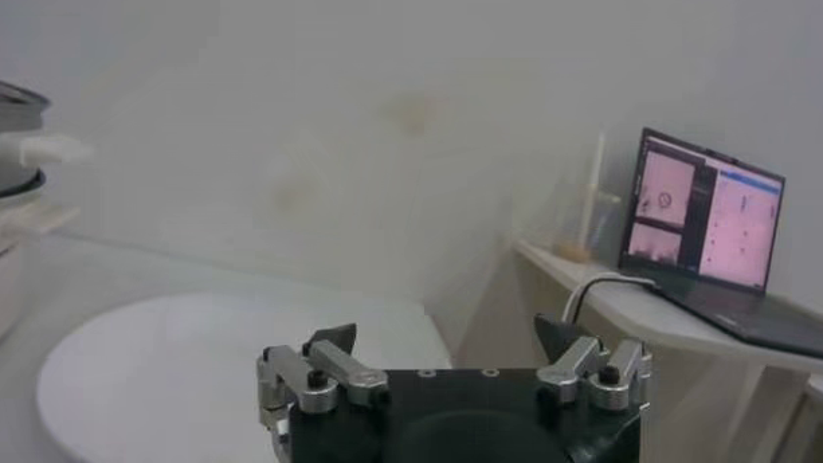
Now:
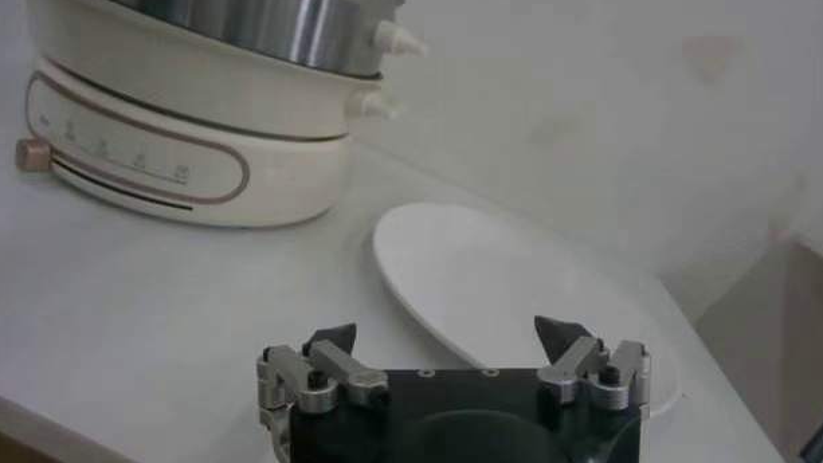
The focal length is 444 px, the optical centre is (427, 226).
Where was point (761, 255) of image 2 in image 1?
[494, 265]
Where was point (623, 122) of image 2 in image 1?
[353, 176]
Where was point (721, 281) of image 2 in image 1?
[471, 294]
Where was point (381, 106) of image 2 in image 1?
[26, 223]
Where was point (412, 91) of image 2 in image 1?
[134, 176]
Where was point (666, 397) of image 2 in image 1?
hidden
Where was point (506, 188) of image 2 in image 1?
[261, 255]
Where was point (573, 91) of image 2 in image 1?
[301, 155]
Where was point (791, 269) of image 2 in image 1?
[517, 271]
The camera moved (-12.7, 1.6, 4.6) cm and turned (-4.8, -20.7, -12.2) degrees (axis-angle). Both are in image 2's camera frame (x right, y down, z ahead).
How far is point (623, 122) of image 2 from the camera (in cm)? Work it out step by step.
Same point in image 1: (353, 176)
Lens distortion: small
With the camera's turn undone = (353, 176) rotated by (4.8, 20.7, 12.2) degrees = (531, 140)
Parallax in x = 531 − 623 = -92 px
Pixels from centre = 531 − 427 = 104 px
Depth = (focal length × move right − pixels from centre × move ahead) / parallax = (444 × (-12.7) − 104 × 4.6) / (-92) = (-5638.8 − 478.4) / (-92) = -6117.2 / (-92) = 66.5 cm
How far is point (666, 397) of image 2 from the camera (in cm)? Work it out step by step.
Same point in image 1: hidden, so can't triangulate
Depth ≈ 35.8 cm
